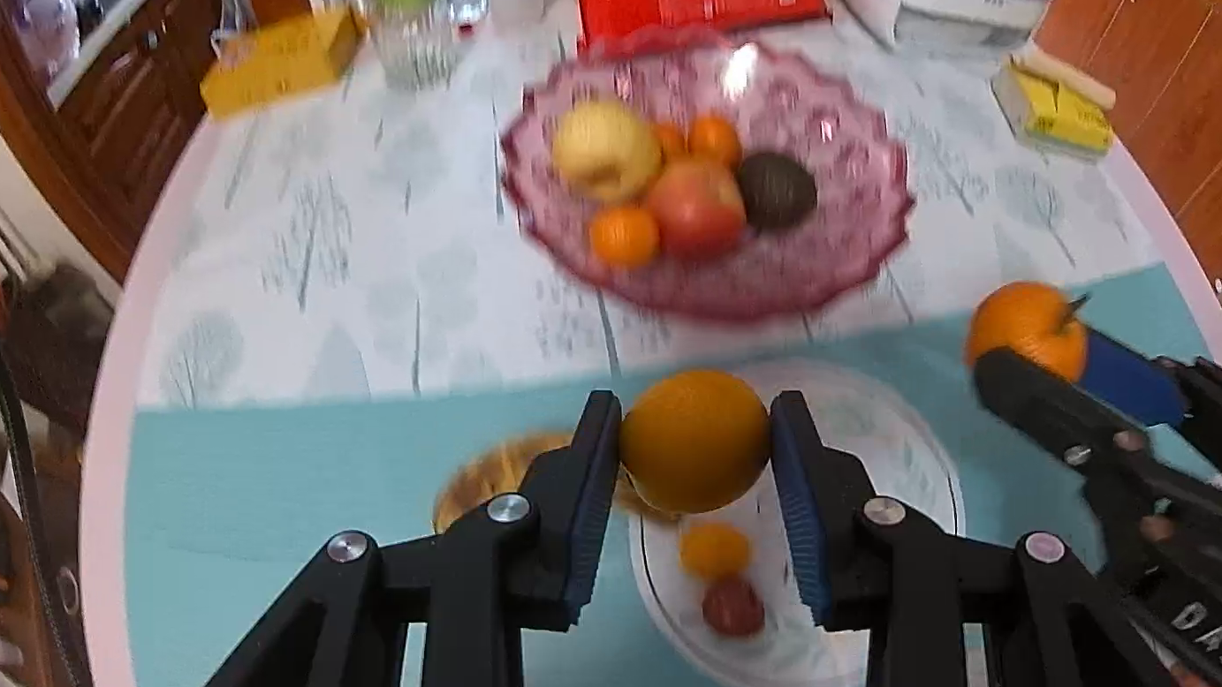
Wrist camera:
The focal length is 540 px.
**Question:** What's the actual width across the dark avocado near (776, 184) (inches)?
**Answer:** Probably around 2.0 inches.

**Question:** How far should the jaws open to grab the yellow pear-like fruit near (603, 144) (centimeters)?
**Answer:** My estimate is 7.1 centimeters.

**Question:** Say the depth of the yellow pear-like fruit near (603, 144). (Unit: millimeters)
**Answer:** 324 millimeters from the camera.

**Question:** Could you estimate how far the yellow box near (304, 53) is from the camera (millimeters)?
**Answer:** I'd say 429 millimeters.

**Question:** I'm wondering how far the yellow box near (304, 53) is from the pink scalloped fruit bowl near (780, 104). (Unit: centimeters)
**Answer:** About 48.4 centimeters apart.

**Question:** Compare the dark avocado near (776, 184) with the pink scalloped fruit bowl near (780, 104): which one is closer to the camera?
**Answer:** Should be the dark avocado.

